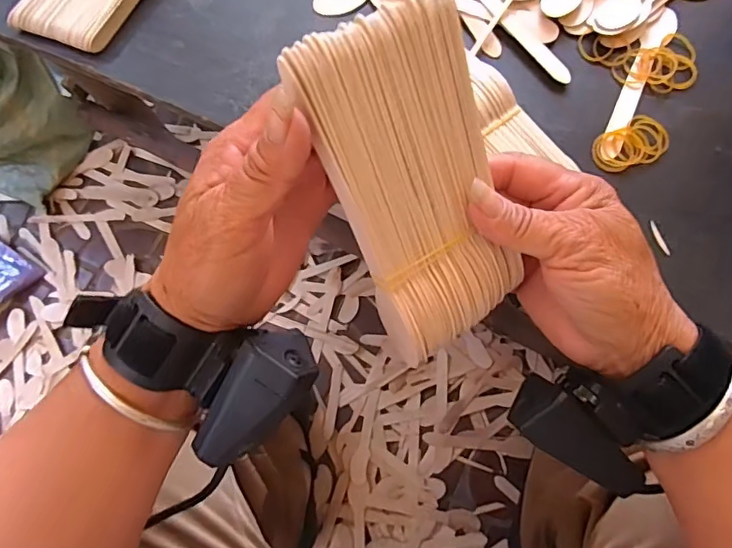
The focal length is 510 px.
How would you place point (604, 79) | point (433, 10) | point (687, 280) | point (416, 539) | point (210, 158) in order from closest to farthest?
point (433, 10) → point (210, 158) → point (687, 280) → point (604, 79) → point (416, 539)

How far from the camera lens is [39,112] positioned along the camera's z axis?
31.39 inches

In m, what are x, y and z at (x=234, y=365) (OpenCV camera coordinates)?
(-0.059, 0.040, 0.240)

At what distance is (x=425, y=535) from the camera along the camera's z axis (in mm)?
729

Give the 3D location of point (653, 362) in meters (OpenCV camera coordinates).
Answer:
(0.131, 0.040, 0.230)

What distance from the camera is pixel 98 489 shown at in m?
0.258

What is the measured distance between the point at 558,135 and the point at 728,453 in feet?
0.792

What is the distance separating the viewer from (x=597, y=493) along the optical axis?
399 mm

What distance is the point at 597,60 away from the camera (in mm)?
399

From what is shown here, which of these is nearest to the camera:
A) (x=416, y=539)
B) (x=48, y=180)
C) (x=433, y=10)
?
(x=433, y=10)

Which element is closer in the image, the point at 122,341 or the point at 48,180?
the point at 122,341

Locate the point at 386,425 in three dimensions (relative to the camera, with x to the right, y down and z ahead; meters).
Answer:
(0.032, 0.216, 0.764)

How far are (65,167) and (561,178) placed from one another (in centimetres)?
87.4

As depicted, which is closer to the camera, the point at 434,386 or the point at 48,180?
the point at 434,386

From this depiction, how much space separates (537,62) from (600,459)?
300 mm

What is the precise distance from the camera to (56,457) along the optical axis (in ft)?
0.803

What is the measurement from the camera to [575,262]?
0.228m

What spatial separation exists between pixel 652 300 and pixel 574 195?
60mm

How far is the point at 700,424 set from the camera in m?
0.225

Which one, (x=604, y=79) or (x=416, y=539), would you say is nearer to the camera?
(x=604, y=79)

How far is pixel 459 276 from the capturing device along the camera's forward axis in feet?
0.818

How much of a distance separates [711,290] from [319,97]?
307 millimetres

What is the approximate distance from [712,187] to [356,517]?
0.605 m
